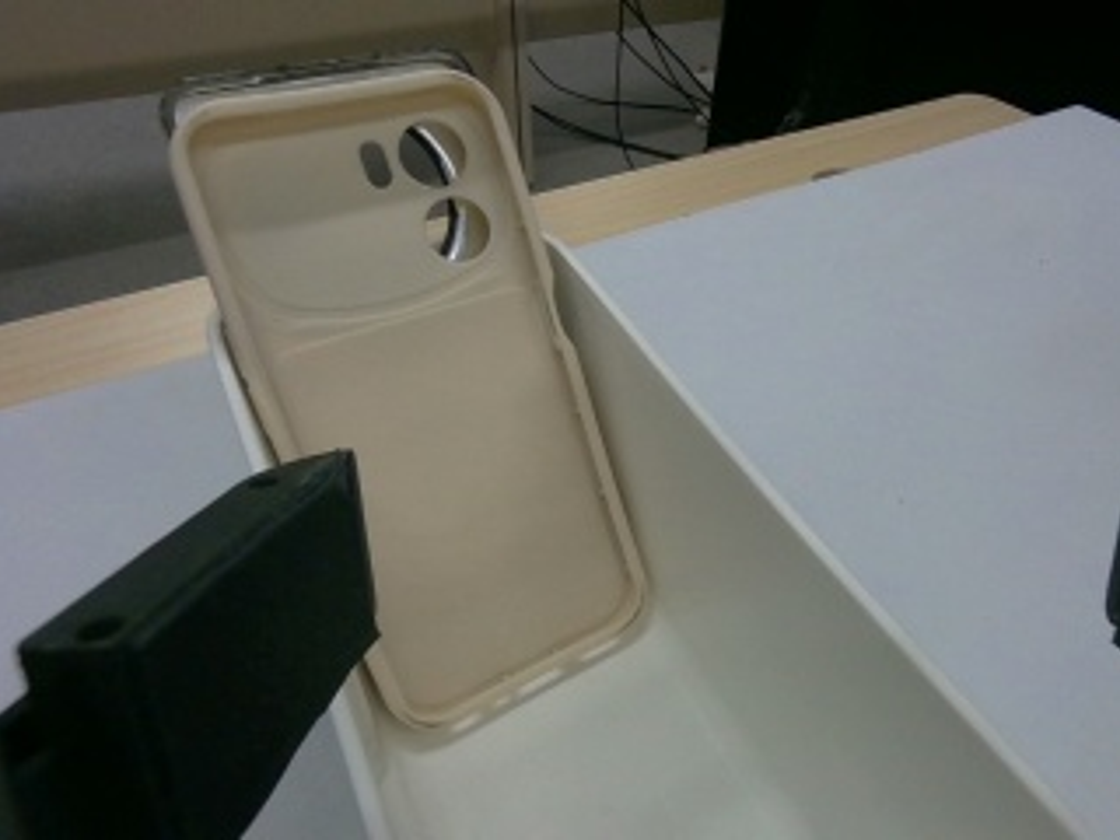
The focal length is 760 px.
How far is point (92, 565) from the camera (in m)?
0.24
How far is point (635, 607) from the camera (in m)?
0.23
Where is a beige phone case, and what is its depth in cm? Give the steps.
Pixel: (348, 180)
Edges: (319, 84), (513, 691)
Span in pixels = √((513 − 319)² + (691 − 84)²) = 637 px
Actual span ≈ 17.1 cm
Distance = focal length × actual span / span in pixels = 760 × 17.1 / 637 = 20.4 cm
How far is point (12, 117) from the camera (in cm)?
191.0
